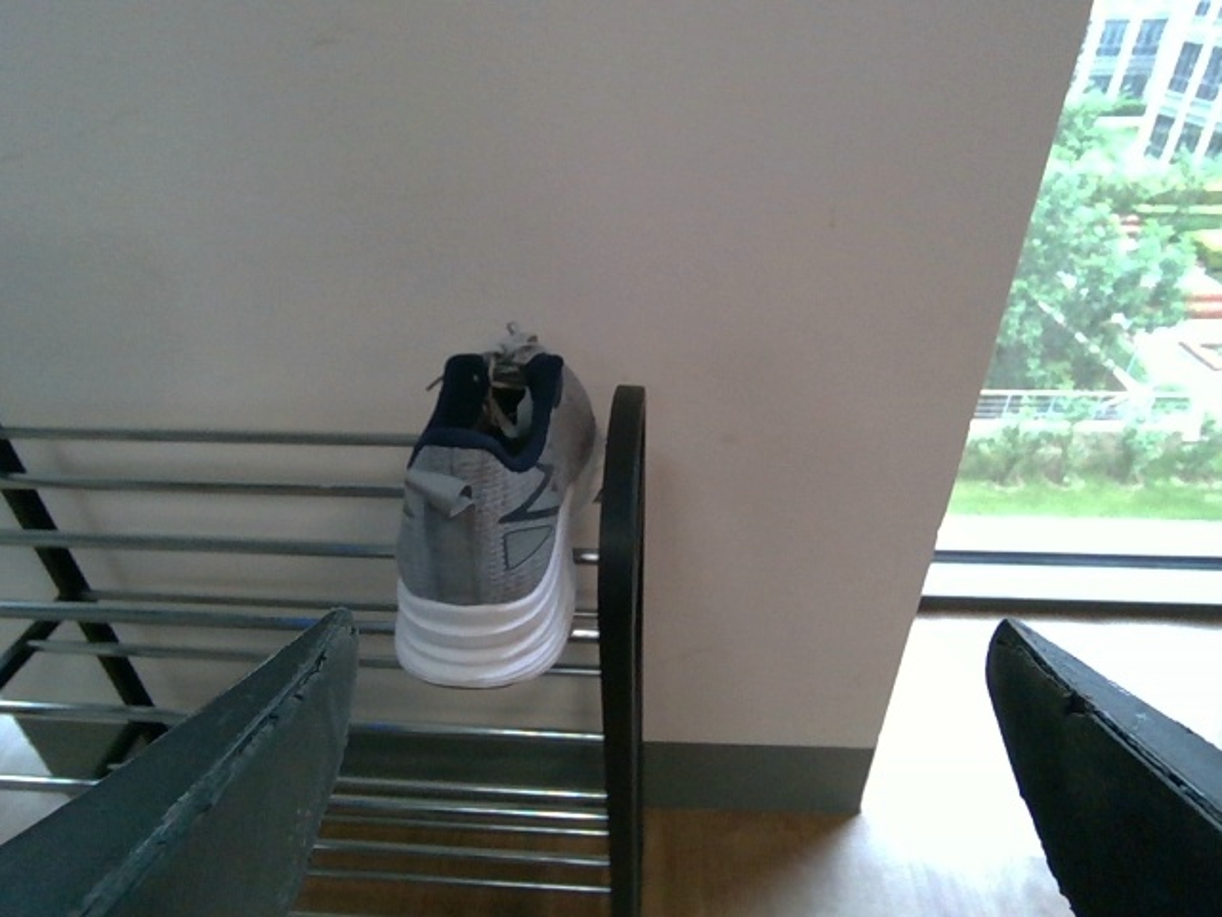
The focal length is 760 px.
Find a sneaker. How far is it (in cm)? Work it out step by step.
Position in the image: (516, 587)
Edges: (405, 494), (569, 518)
Size in the image = √((569 − 405)² + (518 − 494)²) = 166 px
True size ≈ 7.9 cm
Distance = focal length × true size / size in the image = 760 × 7.9 / 166 = 36.2 cm
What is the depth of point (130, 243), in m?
0.486
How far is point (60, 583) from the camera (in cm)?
62.7
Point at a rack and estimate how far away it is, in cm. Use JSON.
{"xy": [96, 669], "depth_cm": 68.6}
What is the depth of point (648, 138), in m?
0.438
